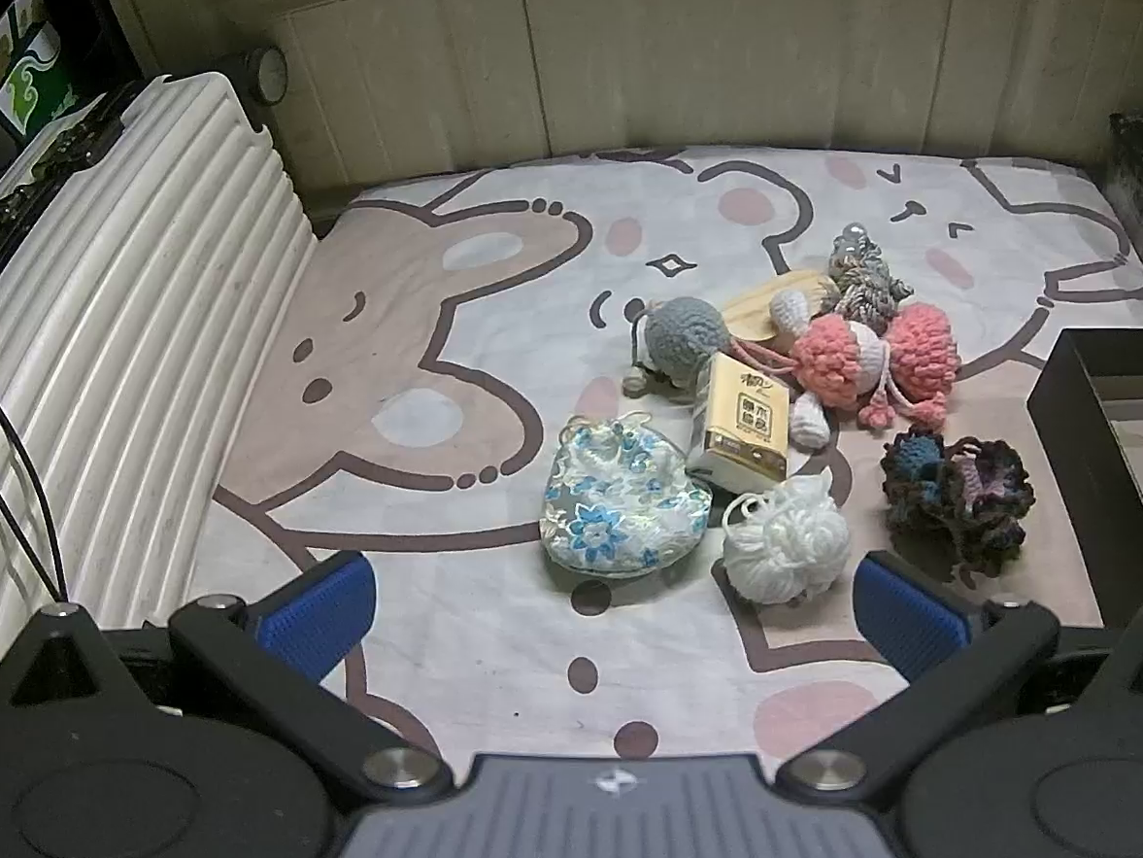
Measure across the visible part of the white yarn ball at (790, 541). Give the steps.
Actual size ≈ 6.7 cm
Edge pixels: (723, 562), (846, 524)
Size in pixels = √((846 - 723)² + (562 - 524)²) = 129 px
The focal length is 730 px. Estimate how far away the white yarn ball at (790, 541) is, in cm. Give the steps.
Distance = focal length · actual size / size in pixels = 730 · 6.7 / 129 = 37.9 cm
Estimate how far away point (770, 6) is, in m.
0.521
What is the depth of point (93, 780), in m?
0.047
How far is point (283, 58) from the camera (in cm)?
48.0
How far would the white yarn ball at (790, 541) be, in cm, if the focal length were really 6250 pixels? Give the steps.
Distance = focal length · actual size / size in pixels = 6250 · 6.7 / 129 = 324.6 cm
